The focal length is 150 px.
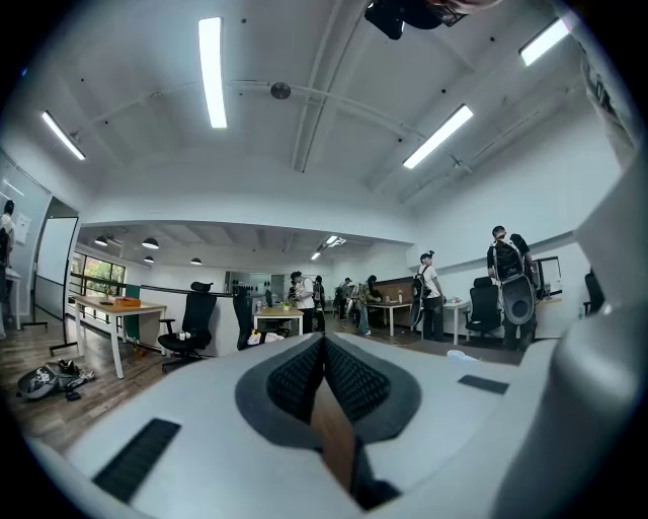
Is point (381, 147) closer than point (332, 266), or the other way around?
point (381, 147)

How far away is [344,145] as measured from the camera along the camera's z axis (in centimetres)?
230.7

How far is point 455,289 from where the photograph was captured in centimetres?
247.6

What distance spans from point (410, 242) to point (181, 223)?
15.190 ft

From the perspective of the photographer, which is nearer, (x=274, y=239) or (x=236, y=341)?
(x=236, y=341)

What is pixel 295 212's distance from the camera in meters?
2.573

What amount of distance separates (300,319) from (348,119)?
10.539ft

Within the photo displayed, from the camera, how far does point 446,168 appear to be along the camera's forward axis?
2.154m

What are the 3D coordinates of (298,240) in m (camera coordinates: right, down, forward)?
(-0.881, -0.623, 5.529)

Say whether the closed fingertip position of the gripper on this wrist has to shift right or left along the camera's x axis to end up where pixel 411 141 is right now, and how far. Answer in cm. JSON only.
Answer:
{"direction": "right", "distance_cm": 147.1}

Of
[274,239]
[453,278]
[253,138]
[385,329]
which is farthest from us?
[274,239]

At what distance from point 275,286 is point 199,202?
3.849m

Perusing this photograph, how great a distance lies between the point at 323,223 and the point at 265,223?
3.247 feet

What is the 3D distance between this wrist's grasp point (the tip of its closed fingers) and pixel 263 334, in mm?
1739

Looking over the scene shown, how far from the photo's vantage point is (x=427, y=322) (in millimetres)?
2173

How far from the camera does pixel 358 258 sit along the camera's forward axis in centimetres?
591.7

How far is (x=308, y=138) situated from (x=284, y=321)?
412.9 centimetres

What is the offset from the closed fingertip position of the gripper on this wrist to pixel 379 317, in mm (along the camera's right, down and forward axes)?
(1891, 1953, 4625)

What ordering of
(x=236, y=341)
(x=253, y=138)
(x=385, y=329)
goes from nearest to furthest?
(x=236, y=341) → (x=253, y=138) → (x=385, y=329)

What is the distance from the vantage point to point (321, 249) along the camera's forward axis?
553.1 cm

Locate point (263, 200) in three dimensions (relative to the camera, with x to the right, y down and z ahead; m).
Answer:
(-1.009, -0.995, 2.456)

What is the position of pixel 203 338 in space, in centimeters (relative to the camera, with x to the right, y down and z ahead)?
(-147.5, 99.6, 147.9)

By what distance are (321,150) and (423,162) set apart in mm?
1945

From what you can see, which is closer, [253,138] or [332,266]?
[253,138]

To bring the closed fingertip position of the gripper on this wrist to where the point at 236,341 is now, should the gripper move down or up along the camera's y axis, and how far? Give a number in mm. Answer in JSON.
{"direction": "down", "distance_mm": 1122}

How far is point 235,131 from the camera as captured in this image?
76.96 inches

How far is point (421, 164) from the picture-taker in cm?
237.9
